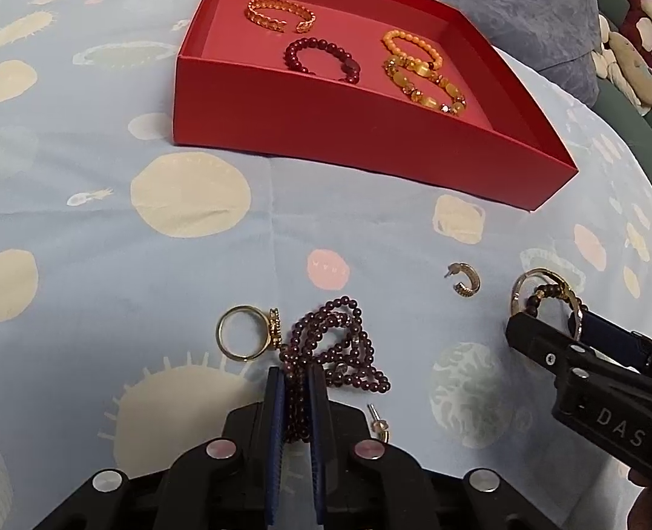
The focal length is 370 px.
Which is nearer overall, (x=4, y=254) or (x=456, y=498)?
(x=456, y=498)

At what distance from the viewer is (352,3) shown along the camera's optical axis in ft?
0.997

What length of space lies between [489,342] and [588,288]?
130mm

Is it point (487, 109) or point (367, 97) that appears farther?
point (487, 109)

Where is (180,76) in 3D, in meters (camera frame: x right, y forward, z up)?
(-0.058, 0.130, 0.078)

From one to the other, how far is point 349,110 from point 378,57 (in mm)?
164

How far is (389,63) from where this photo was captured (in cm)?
26.4

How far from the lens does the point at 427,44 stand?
0.317 m

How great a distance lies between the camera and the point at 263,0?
26.5 cm

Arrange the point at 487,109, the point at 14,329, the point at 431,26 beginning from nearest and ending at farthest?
the point at 14,329 → the point at 487,109 → the point at 431,26

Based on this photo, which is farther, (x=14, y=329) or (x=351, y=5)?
(x=351, y=5)

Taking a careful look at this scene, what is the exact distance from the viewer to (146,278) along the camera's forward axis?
13.0cm

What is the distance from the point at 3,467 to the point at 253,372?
103 millimetres

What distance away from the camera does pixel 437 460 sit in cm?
13.3

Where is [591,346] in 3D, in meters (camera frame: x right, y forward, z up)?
(0.165, 0.184, -0.047)

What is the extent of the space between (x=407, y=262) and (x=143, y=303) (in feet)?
0.387

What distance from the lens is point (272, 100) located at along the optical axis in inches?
5.84

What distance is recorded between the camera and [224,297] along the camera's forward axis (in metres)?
0.137

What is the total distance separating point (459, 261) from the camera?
0.616ft

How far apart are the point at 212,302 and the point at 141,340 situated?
3.0cm

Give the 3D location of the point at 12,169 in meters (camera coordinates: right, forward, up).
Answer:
(-0.150, 0.128, 0.049)

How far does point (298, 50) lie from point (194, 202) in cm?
16.3

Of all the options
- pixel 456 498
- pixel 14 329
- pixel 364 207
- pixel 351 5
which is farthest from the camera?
pixel 351 5
